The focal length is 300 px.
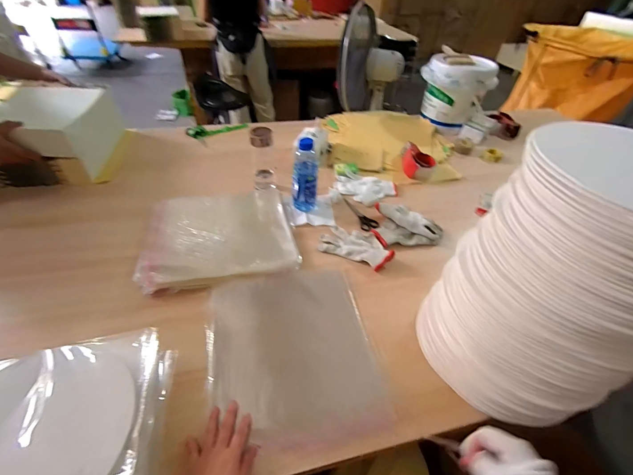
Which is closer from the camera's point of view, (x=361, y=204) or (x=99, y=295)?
(x=99, y=295)

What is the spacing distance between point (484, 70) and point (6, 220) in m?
1.60

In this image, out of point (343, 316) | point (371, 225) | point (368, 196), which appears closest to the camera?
point (343, 316)

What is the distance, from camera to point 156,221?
28.76 inches

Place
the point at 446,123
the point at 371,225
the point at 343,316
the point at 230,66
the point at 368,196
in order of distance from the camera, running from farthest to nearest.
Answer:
the point at 230,66
the point at 446,123
the point at 368,196
the point at 371,225
the point at 343,316

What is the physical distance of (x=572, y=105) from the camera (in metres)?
1.86

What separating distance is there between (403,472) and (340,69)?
1.31 m

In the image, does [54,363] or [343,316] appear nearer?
[54,363]

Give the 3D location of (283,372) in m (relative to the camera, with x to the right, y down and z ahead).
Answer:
(-0.060, 0.249, 0.554)

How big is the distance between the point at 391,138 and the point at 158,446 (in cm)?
112.0

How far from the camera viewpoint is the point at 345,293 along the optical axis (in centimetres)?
66.9

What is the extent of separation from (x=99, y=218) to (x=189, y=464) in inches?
29.36

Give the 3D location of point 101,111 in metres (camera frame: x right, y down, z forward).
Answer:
(-0.686, -0.402, 0.958)

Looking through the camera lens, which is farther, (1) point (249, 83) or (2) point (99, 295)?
(1) point (249, 83)

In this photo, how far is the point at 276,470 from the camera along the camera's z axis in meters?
0.45

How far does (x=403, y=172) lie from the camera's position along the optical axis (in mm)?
1022

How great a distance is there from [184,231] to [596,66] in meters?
2.24

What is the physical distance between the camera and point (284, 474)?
0.44 m

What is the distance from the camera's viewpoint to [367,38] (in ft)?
4.21

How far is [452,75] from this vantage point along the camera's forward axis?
1.14m

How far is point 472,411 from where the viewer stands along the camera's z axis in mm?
492

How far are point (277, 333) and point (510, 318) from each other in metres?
0.40

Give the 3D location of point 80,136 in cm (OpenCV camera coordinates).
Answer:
(-68.0, -29.2, 86.6)
